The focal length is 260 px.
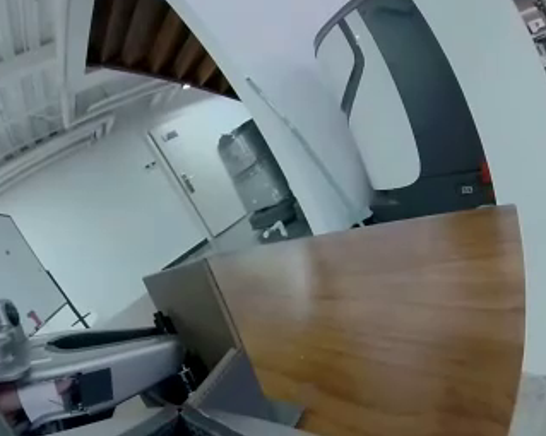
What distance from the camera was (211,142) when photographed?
4.367 m

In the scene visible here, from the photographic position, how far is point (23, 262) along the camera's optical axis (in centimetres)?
119.7

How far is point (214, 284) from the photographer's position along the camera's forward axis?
0.143 metres

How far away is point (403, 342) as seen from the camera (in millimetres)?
226

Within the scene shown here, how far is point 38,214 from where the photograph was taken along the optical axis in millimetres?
2447

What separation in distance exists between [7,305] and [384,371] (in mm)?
291

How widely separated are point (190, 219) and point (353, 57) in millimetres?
3225

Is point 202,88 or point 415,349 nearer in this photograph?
point 415,349

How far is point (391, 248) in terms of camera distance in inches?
15.84

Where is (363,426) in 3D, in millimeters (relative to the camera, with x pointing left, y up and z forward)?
(-79, -146, 160)

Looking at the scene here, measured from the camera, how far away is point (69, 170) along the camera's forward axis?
2.824 m

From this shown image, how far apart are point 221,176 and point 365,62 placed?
3.472 meters

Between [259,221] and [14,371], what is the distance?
2.710 metres

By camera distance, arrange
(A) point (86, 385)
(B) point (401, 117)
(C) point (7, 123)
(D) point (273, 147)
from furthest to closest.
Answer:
(C) point (7, 123)
(D) point (273, 147)
(B) point (401, 117)
(A) point (86, 385)

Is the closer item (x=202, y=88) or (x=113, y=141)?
(x=202, y=88)

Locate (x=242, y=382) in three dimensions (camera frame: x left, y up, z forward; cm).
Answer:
(1.4, -10.0, 14.0)

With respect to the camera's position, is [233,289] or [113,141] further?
[113,141]

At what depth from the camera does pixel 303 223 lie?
230.2 centimetres

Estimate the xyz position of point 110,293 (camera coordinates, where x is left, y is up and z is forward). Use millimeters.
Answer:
(2109, -955, 2838)

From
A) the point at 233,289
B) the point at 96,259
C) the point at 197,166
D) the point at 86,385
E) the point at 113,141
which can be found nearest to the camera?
the point at 86,385

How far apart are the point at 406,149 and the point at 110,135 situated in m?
3.698

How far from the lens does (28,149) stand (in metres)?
2.334

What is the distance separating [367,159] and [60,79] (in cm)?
258.0
